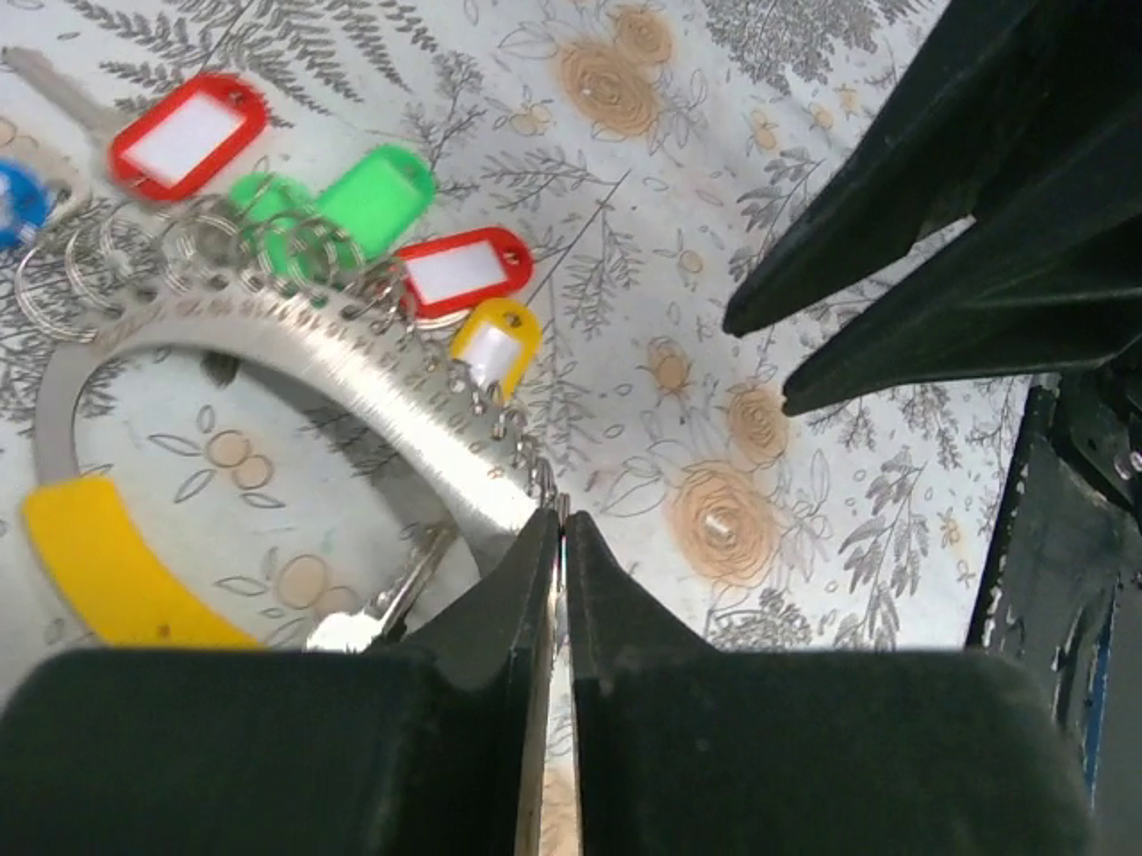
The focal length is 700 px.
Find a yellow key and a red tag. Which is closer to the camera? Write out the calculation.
Yellow key: at (496, 339), depth ≈ 20.0 cm
Red tag: at (175, 147), depth ≈ 17.9 cm
Depths: 17.9 < 20.0
Answer: red tag
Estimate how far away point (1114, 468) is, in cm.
32.0
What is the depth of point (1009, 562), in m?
0.277
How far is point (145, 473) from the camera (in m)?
0.156
